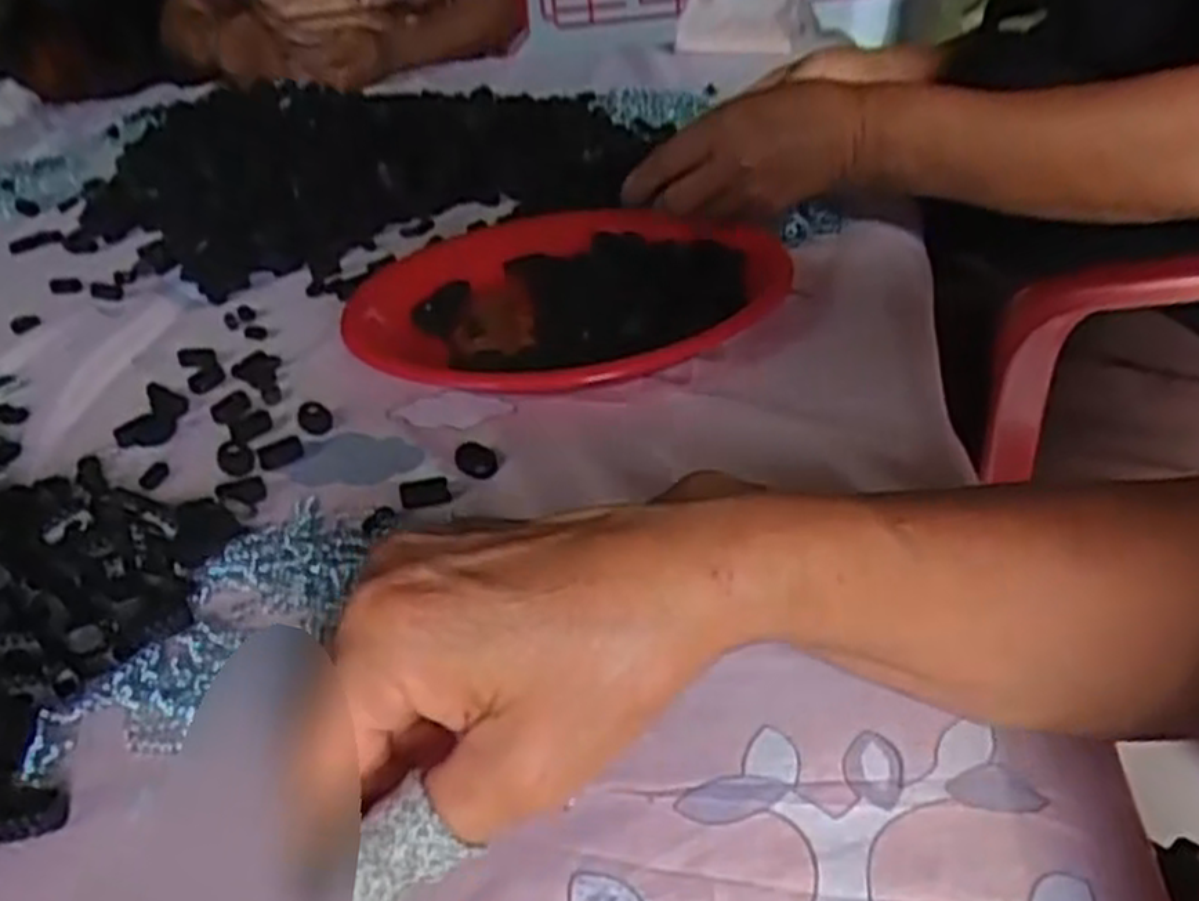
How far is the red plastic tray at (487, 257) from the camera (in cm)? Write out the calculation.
Edges: (340, 332), (794, 265)
Real size ≈ 27.5 cm
Apparent size = √((794 - 340)² + (332 - 265)²) = 459 px
Focal length ≈ 1080 px
Depth = focal length × real size / apparent size = 1080 × 27.5 / 459 = 64.7 cm
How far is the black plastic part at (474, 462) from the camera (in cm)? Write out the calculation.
Edges: (454, 460), (498, 460)
Real size ≈ 2.1 cm
Apparent size = 498 - 454 = 44 px
Depth = focal length × real size / apparent size = 1080 × 2.1 / 44 = 51.5 cm
